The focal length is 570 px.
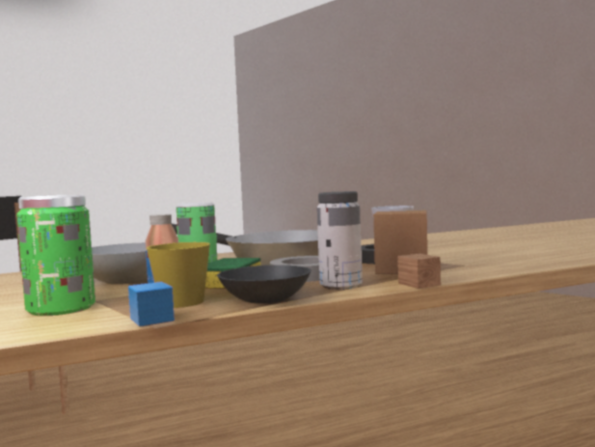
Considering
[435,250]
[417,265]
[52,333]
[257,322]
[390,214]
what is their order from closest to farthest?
[52,333]
[257,322]
[417,265]
[390,214]
[435,250]

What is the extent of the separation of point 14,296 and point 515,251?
2.866ft

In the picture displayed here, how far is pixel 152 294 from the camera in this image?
628mm

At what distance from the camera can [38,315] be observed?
69.8cm

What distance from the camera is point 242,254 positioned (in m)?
1.052

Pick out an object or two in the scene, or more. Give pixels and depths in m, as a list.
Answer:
- bowl (264,288): 0.686 m
- cup (181,269): 0.702 m
- jar (56,255): 0.689 m
- box (398,237): 0.882 m

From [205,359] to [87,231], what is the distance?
219.0 cm

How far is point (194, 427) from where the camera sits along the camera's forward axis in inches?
79.78

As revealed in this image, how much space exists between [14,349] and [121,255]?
0.298m

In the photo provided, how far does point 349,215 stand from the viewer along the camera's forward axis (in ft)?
2.528

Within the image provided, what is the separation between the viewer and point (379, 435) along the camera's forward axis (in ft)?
6.228

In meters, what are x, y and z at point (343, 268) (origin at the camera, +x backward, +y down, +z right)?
(-0.773, 0.062, 0.063)

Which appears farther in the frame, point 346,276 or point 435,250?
point 435,250

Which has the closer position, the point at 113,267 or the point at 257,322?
the point at 257,322

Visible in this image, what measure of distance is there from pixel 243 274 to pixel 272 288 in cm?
10.8

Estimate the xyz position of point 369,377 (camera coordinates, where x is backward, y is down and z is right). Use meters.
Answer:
(-2.449, 0.668, 0.313)

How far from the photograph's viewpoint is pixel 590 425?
75.27 inches

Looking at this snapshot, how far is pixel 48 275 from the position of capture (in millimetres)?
688
